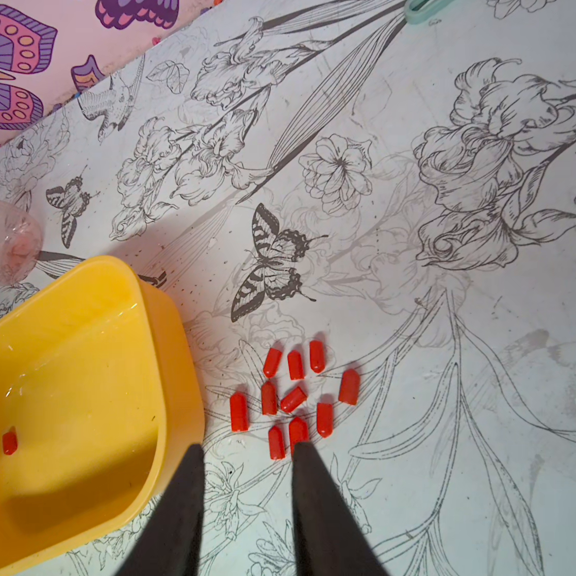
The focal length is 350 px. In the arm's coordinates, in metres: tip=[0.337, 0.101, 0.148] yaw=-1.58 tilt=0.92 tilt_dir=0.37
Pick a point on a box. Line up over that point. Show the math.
Box: at (62, 391)
Where the gripper would land: (348, 434)
Offset right in the image ~ -0.256 m
Offset up in the image ~ 0.026 m
Image right, in the arm's axes = (cos(yaw), sin(yaw)) = (cos(-1.58), sin(-1.58)) = (-0.009, -1.000)
Image up, in the arm's axes = (-sin(yaw), cos(yaw)) = (1.000, -0.009)
Move = offset right * image right + offset up * image up = -0.256 * (-0.009, -1.000) + 0.026 * (1.000, -0.009) = (0.028, 0.256) m
New position = tip + move = (0.337, 0.101) + (0.028, 0.256) = (0.365, 0.357) m
Length of the move = sqrt(0.028**2 + 0.256**2) = 0.258 m
Lined up before the move (within 0.02 m)? 0.258 >= 0.02, so no
